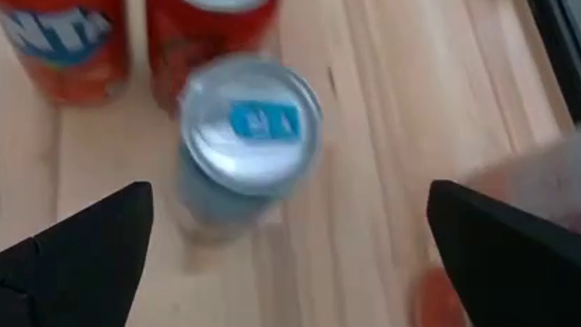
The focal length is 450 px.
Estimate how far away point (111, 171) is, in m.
0.275
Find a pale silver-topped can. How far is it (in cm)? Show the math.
Location: (249, 103)
Edge pixels: (246, 227), (253, 56)
Size in pixels = √((253 − 246)² + (227 − 56)²) = 171 px
Physical size ≈ 6.6 cm
Depth = focal length × physical size ÷ size in pixels = 450 × 6.6 ÷ 171 = 17.4 cm
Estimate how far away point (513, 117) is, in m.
0.351
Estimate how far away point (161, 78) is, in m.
0.253
